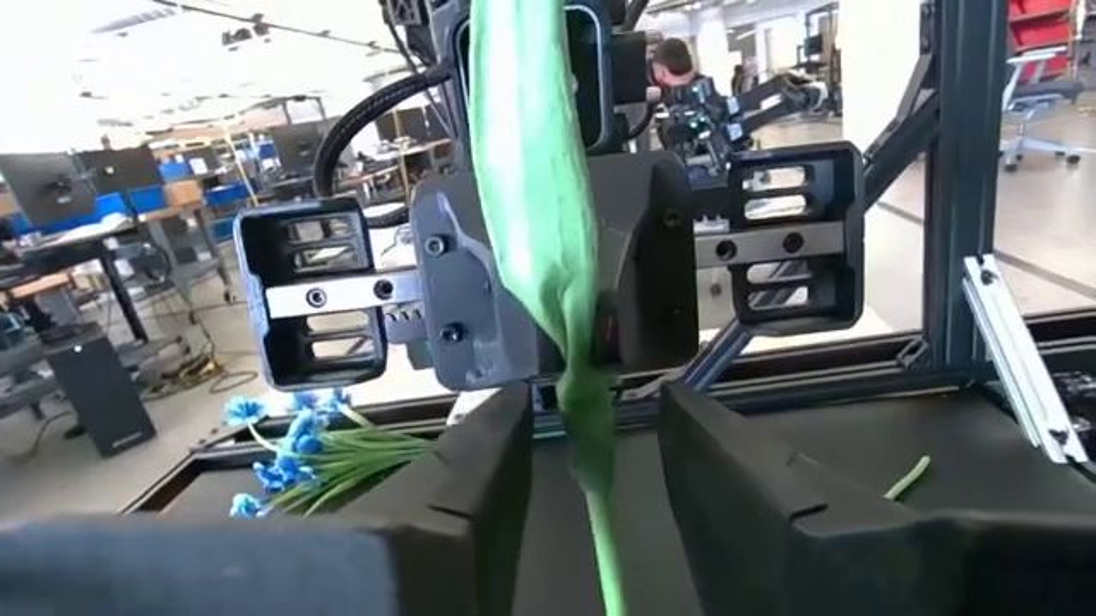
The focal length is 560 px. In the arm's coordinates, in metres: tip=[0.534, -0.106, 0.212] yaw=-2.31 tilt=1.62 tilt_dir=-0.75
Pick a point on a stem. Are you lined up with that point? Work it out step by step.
Stem: pixel (589, 462)
Where the gripper would land if it went straight down: (603, 409)
Gap right in the picture ~ -0.004 m
Gap up in the picture ~ -0.008 m
Picture right, in the arm's axes = (cos(yaw), sin(yaw)) = (cos(-2.31), sin(-2.31)) = (-0.674, -0.739)
Picture up, in the arm's axes = (-sin(yaw), cos(yaw)) = (0.739, -0.674)
Move = gap right * picture right + gap up * picture up = -0.004 * (-0.674, -0.739) + (-0.008) * (0.739, -0.674) = (-0.003, 0.008) m
Goal = tip + move = (0.534, -0.106) + (-0.003, 0.008) = (0.531, -0.098) m
Distance to move = sqrt((-0.003)**2 + 0.008**2) = 0.009 m
Lined up (within 0.02 m)? 0.009 < 0.02, so yes
